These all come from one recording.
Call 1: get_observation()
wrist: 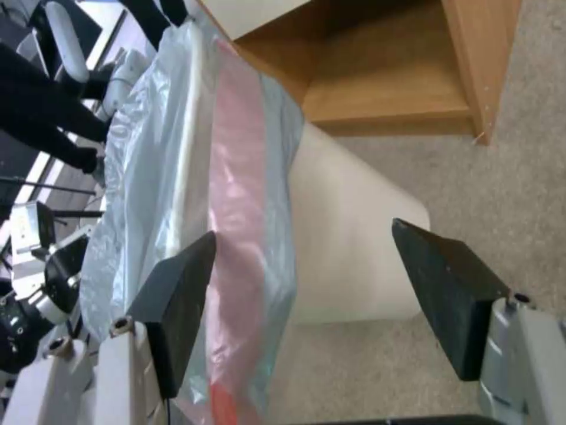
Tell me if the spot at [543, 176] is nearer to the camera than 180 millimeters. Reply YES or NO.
NO

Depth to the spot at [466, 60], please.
381 millimeters

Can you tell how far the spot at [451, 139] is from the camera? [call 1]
499 millimeters

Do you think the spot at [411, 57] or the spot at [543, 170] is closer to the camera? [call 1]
the spot at [543, 170]

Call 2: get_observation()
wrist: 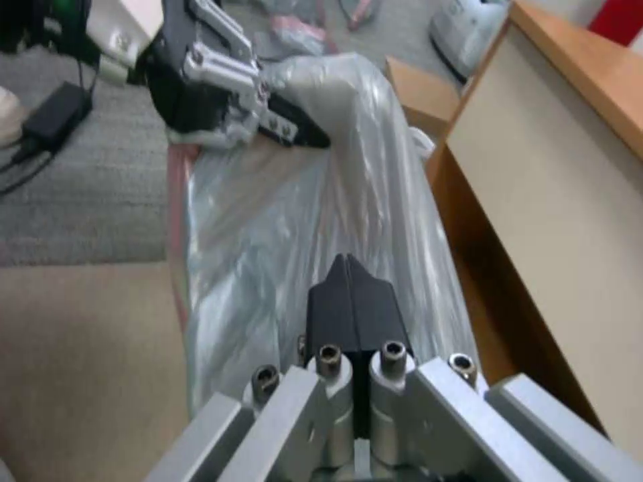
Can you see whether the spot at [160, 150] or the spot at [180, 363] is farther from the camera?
the spot at [160, 150]

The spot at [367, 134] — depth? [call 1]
614 millimeters

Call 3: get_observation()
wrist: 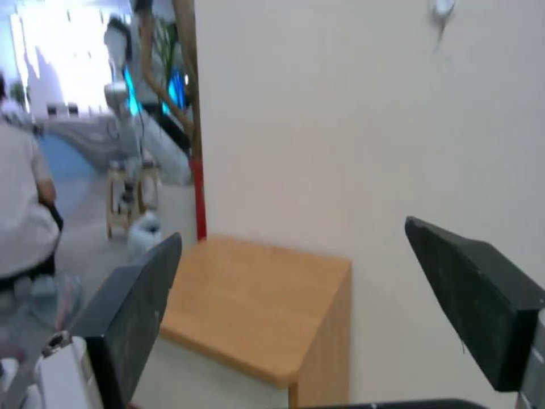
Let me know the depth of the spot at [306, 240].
673 millimeters

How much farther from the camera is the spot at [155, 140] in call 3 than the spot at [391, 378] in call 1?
1221 millimeters

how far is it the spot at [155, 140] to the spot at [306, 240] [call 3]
1309 millimeters

